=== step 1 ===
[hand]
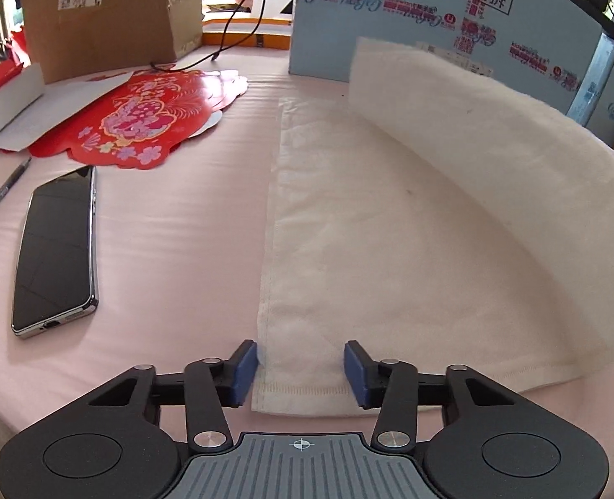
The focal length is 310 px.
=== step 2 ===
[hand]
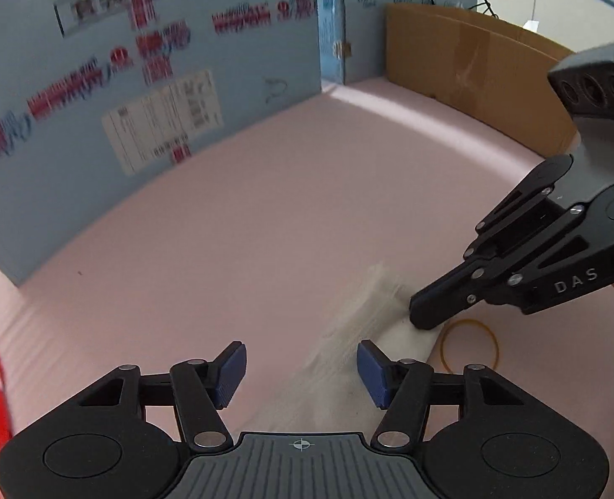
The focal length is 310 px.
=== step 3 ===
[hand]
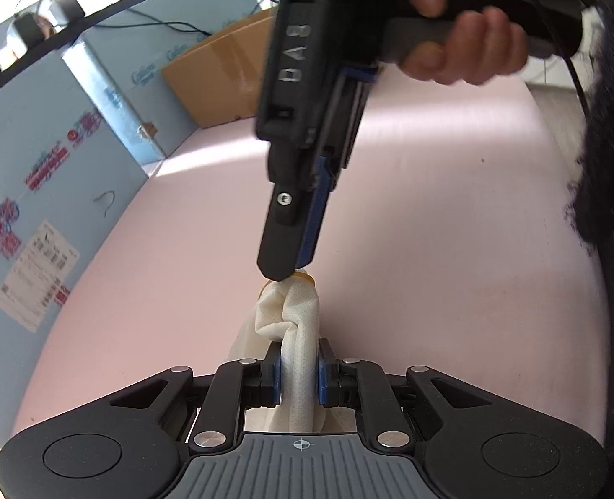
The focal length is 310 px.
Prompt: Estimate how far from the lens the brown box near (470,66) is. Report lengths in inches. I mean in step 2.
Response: About 12.8 inches from the camera.

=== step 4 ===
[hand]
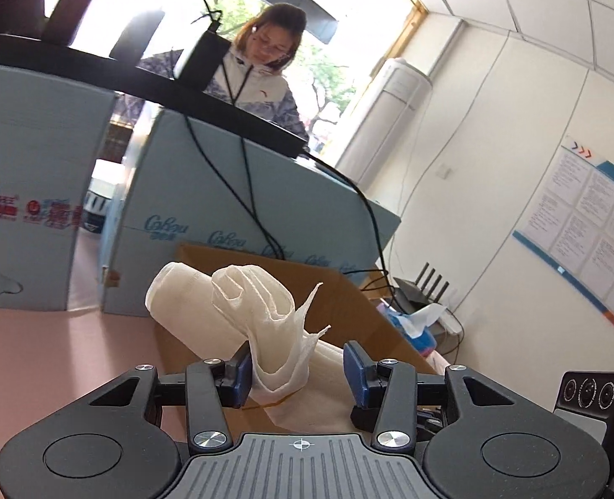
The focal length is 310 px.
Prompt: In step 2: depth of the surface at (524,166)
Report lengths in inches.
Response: Maybe 11.6 inches.

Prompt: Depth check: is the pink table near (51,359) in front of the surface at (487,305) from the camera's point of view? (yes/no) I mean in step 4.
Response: yes

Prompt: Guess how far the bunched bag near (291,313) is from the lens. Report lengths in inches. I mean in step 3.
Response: Approximately 5.1 inches.

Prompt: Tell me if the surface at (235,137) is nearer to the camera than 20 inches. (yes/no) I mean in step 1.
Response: yes

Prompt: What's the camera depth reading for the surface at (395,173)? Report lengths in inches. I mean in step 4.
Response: Close to 79.1 inches.

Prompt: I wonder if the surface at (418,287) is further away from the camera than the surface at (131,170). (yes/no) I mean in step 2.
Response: no

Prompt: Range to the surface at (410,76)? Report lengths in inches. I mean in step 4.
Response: About 63.3 inches.

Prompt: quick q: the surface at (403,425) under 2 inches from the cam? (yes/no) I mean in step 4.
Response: no

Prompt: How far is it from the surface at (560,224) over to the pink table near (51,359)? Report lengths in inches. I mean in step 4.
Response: ~77.9 inches

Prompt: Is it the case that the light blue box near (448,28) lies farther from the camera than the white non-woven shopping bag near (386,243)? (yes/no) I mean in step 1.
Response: yes

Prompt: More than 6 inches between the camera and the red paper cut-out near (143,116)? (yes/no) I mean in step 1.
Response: yes

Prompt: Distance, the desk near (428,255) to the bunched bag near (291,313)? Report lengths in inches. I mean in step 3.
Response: About 3.9 inches, straight-line.

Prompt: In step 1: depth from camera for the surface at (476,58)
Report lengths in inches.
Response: Looks like 13.9 inches.

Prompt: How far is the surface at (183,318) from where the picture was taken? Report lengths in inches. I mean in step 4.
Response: Looks like 5.8 inches.

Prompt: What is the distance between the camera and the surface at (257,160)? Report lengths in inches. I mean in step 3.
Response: Maybe 13.4 inches.

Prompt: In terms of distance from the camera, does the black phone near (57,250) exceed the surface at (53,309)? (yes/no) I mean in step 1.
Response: yes

